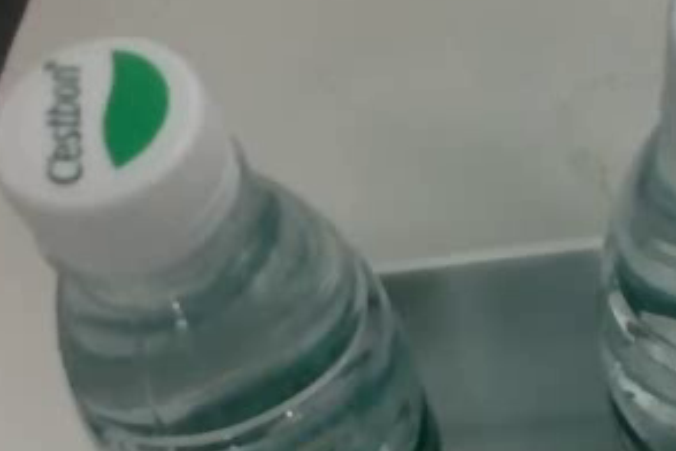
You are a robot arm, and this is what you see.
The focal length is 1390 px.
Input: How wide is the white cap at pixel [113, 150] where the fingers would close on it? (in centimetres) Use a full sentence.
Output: The physical width of the white cap at pixel [113, 150] comes out to 3.0 cm.
